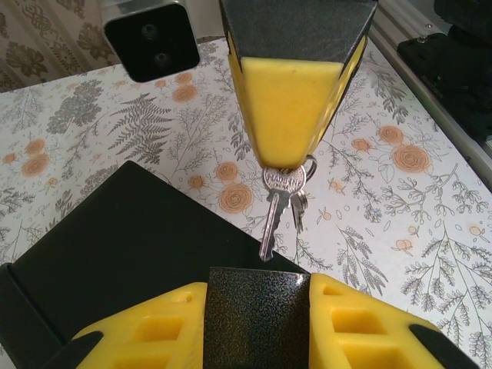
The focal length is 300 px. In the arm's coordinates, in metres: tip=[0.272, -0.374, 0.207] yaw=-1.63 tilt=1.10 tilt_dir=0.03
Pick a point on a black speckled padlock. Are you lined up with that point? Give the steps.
Black speckled padlock: pixel (259, 327)
Where the gripper would land, going straight down: (254, 294)
Error right in the picture ~ 0.003 m
Error up in the picture ~ -0.011 m
Picture right, in the arm's axes = (cos(yaw), sin(yaw)) = (cos(-1.63), sin(-1.63)) = (-0.059, -0.998)
Picture up, in the arm's axes = (-sin(yaw), cos(yaw)) = (0.998, -0.059)
Move = error right * picture right + error up * picture up = 0.003 * (-0.059, -0.998) + (-0.011) * (0.998, -0.059) = (-0.011, -0.002) m
Target = tip + move = (0.272, -0.374) + (-0.011, -0.002) = (0.261, -0.376) m
Distance to move = sqrt((-0.011)**2 + (-0.002)**2) = 0.011 m
Lined up (within 0.02 m)? 0.011 < 0.02, so yes
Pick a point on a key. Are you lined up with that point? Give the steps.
Key: pixel (270, 219)
Where the gripper would land, going straight down: (254, 294)
Error right in the picture ~ 0.007 m
Error up in the picture ~ 0.025 m
Picture right, in the arm's axes = (cos(yaw), sin(yaw)) = (cos(-1.63), sin(-1.63)) = (-0.059, -0.998)
Picture up, in the arm's axes = (-sin(yaw), cos(yaw)) = (0.998, -0.059)
Move = error right * picture right + error up * picture up = 0.007 * (-0.059, -0.998) + 0.025 * (0.998, -0.059) = (0.025, -0.008) m
Target = tip + move = (0.272, -0.374) + (0.025, -0.008) = (0.297, -0.382) m
Distance to move = sqrt(0.025**2 + (-0.008)**2) = 0.026 m
Lined up (within 0.02 m)? 0.026 >= 0.02, so no
